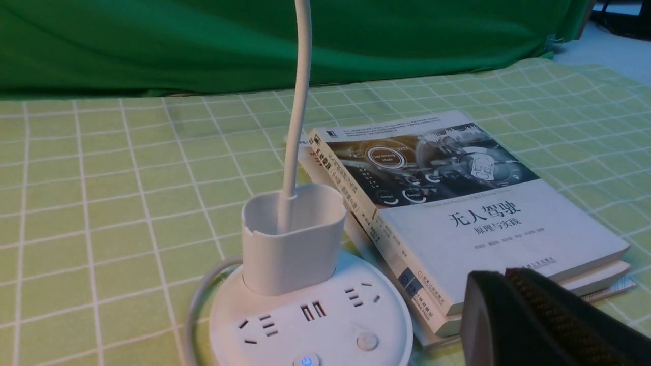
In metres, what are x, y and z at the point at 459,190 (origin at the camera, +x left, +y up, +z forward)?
(-0.119, -0.002, 0.416)

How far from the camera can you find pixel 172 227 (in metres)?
0.393

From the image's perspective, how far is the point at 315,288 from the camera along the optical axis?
32.2 cm

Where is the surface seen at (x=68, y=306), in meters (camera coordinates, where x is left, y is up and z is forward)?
(0.180, -0.082, 0.322)

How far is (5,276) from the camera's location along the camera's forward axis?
1.101 feet

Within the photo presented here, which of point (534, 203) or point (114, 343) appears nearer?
point (114, 343)

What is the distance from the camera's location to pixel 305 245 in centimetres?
29.2

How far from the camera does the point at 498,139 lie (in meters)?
0.606

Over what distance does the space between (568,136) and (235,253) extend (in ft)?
1.627

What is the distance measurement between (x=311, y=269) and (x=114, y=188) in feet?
0.739

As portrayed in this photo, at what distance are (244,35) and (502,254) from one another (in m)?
0.395

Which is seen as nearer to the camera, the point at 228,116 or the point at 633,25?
the point at 228,116

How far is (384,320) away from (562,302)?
0.217 meters

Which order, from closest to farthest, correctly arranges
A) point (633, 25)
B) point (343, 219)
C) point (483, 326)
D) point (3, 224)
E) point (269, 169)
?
point (483, 326)
point (343, 219)
point (3, 224)
point (269, 169)
point (633, 25)

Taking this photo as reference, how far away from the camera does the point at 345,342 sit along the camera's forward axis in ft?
0.958

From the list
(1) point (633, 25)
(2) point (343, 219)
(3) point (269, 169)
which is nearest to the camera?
(2) point (343, 219)

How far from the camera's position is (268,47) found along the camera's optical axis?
581 millimetres

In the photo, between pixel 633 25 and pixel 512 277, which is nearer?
pixel 512 277

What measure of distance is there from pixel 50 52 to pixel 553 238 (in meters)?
0.532

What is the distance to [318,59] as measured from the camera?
62.1cm

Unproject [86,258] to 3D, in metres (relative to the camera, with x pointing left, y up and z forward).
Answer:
(0.186, -0.054, 0.357)

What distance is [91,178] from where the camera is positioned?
434 mm

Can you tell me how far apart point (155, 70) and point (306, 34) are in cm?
34.7
